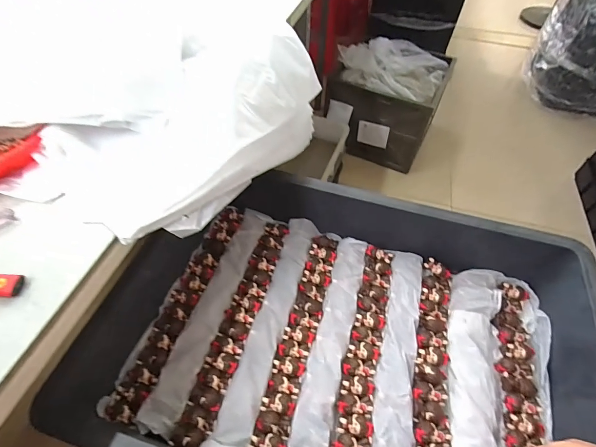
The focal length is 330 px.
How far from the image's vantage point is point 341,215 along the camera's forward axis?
22.62 inches

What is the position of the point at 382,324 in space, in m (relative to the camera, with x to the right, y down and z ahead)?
(0.125, 0.149, 0.488)

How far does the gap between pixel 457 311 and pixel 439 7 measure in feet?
5.508

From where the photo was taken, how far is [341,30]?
2.277m

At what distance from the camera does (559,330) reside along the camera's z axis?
45.3 cm

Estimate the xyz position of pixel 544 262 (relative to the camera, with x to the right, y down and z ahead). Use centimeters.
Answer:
(37.2, 5.9, 49.7)

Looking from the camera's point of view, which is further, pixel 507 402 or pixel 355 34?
pixel 355 34

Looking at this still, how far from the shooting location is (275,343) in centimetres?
45.7

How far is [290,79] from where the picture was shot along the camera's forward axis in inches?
19.14

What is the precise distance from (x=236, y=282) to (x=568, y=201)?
1618 millimetres

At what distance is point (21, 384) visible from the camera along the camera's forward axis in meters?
0.249

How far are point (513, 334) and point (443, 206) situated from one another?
960 millimetres

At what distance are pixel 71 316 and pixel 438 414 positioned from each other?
43.0 cm

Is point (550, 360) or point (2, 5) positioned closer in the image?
point (550, 360)

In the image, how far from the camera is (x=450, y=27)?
5.378ft

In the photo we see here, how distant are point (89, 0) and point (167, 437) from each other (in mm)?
792

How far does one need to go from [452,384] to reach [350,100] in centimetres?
113.4

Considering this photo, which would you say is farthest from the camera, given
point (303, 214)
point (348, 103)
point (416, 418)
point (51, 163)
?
point (348, 103)

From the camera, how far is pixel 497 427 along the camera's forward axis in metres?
0.417

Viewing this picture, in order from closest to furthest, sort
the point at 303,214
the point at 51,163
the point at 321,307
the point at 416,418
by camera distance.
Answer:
the point at 51,163 → the point at 416,418 → the point at 321,307 → the point at 303,214

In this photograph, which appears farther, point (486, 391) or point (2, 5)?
point (2, 5)

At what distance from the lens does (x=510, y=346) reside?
1.544ft

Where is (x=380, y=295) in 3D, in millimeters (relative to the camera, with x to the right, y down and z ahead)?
(129, 113, 516)
